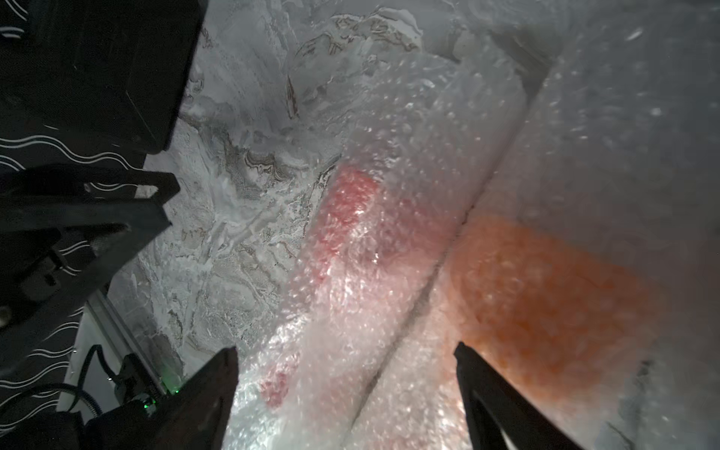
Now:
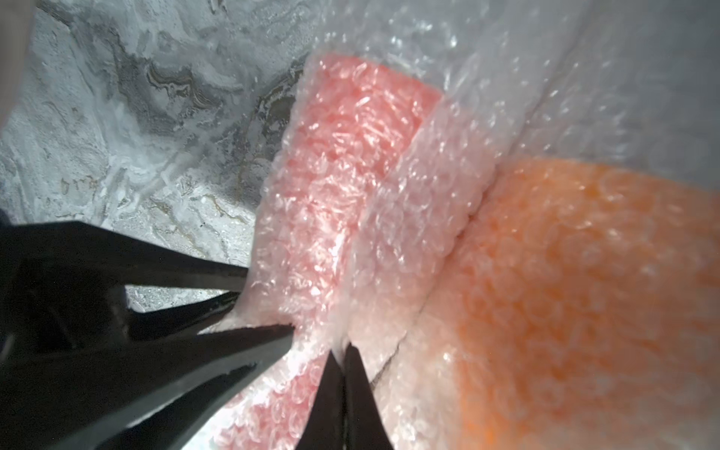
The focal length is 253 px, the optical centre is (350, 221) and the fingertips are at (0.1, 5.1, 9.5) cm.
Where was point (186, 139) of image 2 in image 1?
[268, 202]
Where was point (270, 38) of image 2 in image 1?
[328, 133]
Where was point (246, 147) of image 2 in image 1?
[310, 207]
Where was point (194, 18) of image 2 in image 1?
[278, 122]
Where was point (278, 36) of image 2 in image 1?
[334, 132]
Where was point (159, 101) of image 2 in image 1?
[252, 176]
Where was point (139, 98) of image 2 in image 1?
[238, 174]
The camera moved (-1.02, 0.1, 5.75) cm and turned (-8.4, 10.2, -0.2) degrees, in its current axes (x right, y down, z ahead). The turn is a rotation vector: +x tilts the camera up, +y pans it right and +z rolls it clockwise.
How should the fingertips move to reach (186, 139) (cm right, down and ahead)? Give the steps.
Same point in image 1: (268, 202)
Lens distortion: small
Without the rotation = (268, 202) rotated by (8.4, -10.2, 0.2) degrees = (212, 160)
Parallax in x = 212 − 186 = 26 px
Pixels from centre = 212 − 350 = -138 px
Depth = (focal length × move right − pixels from centre × move ahead) ÷ parallax = (253 × (-1.02) − (-138) × 5.75) ÷ 26 = (-258.06 − (-793.5)) ÷ 26 = 535.44 ÷ 26 = 20.6 cm
Right of the camera ≈ -13.4 cm
Down from the camera ≈ -6.3 cm
Offset = (right, down, depth) − fingertips = (-13.4, -6.3, 20.6) − (0.1, 5.1, 9.5) = (-13.5, -11.4, 11.1) cm
Between the fingers? no
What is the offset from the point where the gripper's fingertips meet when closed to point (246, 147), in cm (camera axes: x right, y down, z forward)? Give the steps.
Same point in image 1: (310, 207)
Lens distortion: small, but non-square pixels can throw off triangulation
Depth ≈ 19.2 cm
Right of the camera ≈ -7.9 cm
Down from the camera ≈ -5.3 cm
Offset = (right, down, depth) − fingertips = (-7.9, -5.3, 19.2) − (0.1, 5.1, 9.5) = (-8.0, -10.4, 9.7) cm
Between the fingers? no
